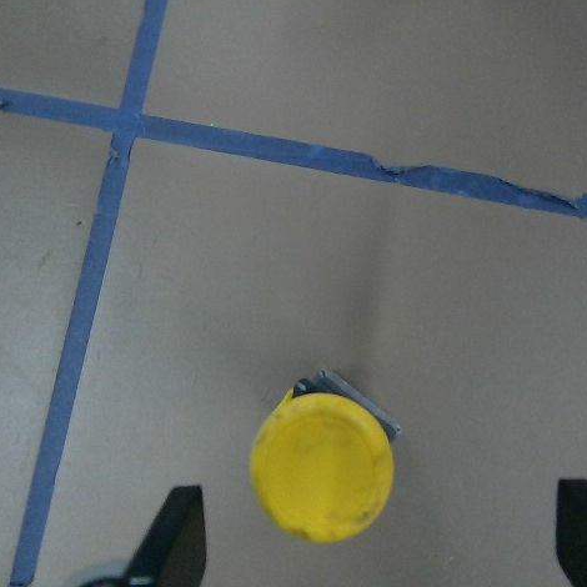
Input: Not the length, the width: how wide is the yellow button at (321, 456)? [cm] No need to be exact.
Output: I'd put it at 4 centimetres.
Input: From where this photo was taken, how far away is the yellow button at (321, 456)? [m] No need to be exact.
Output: Approximately 0.17 metres.
